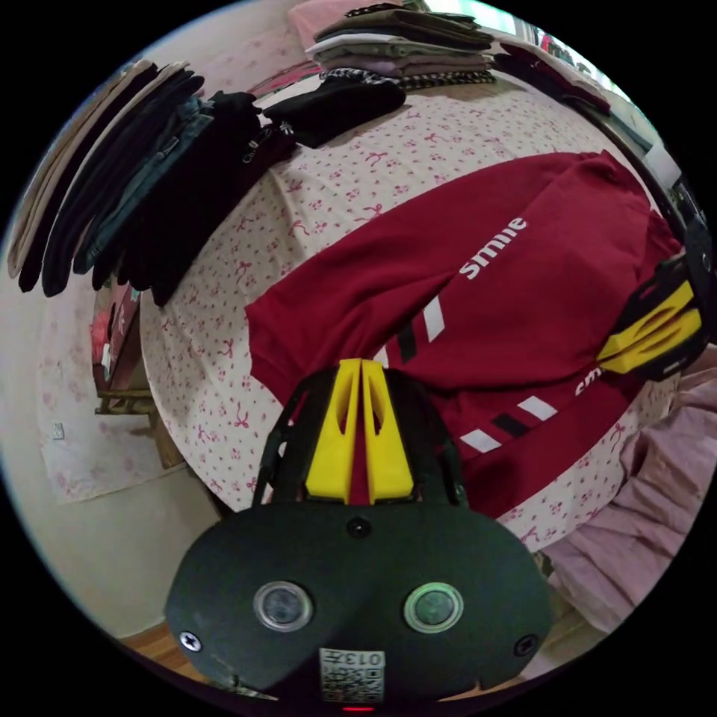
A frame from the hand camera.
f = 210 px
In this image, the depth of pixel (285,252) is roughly 21.9 centimetres.
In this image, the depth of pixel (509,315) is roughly 13.5 centimetres.
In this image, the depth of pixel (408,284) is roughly 17.3 centimetres.
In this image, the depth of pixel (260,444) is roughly 21.8 centimetres.
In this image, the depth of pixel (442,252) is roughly 16.8 centimetres.
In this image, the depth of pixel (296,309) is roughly 20.2 centimetres.
